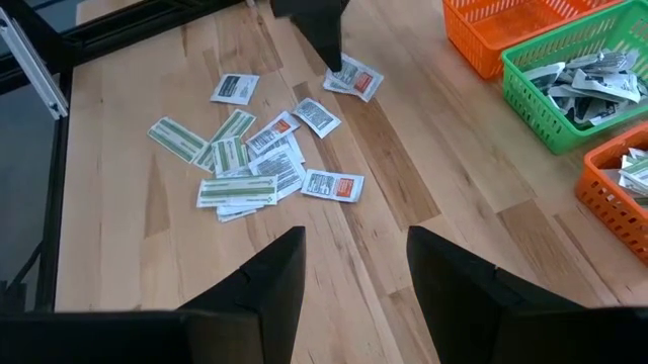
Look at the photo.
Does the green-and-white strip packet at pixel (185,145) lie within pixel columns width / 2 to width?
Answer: no
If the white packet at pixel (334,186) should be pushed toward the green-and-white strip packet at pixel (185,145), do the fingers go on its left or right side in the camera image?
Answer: right
